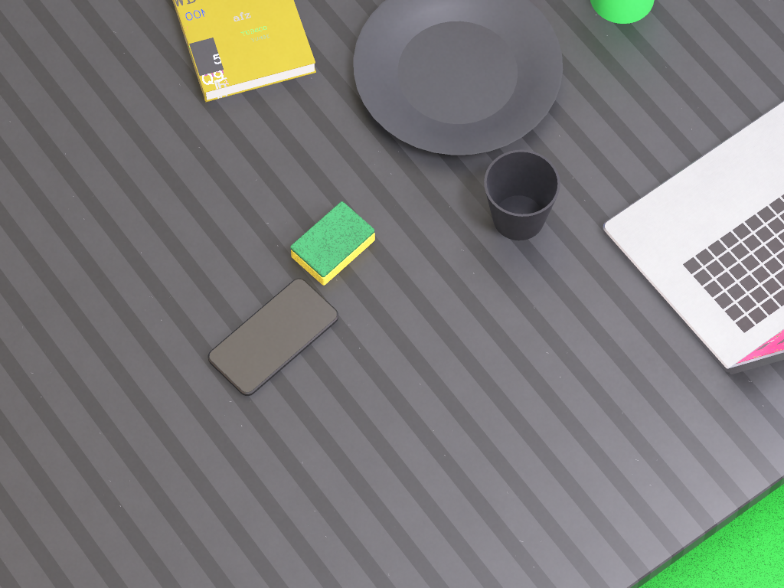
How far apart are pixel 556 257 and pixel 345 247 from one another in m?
0.25

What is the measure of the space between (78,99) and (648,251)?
2.352 feet

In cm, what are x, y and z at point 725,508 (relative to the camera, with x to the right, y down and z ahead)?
(37.4, 24.1, 270.0)

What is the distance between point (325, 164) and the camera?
289.6 cm

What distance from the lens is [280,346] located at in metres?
2.78

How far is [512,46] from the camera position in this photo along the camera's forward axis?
9.723 ft

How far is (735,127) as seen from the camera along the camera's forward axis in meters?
2.92

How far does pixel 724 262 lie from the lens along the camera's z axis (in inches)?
111.14

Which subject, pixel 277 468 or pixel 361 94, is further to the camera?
pixel 361 94

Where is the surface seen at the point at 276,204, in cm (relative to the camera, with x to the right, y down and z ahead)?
(-13.8, -10.6, 287.2)

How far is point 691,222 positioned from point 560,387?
26.4 centimetres

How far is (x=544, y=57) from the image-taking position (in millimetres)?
2944

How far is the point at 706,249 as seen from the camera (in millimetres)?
2830

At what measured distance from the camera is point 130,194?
2878mm

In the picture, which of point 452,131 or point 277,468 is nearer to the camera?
point 277,468

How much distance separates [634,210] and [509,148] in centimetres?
17.3
